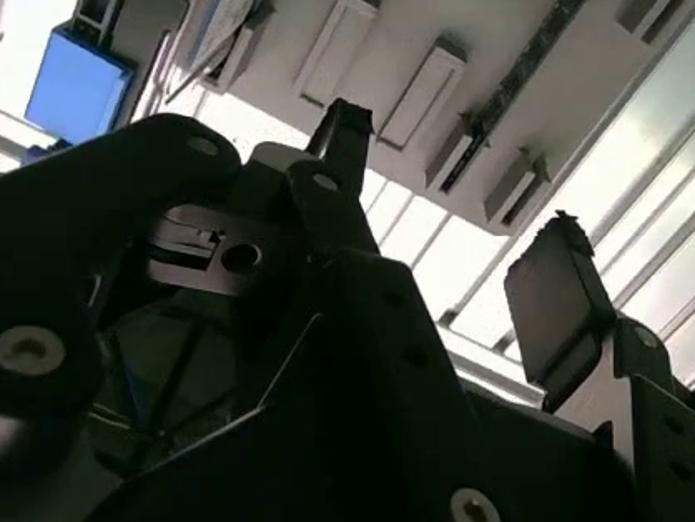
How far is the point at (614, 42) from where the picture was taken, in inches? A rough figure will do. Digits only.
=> 11
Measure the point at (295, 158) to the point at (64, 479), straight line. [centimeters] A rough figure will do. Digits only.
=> 7
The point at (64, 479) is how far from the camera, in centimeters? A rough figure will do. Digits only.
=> 6
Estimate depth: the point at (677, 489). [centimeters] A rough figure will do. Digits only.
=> 8
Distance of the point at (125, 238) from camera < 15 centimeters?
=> yes
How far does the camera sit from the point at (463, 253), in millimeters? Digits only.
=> 371
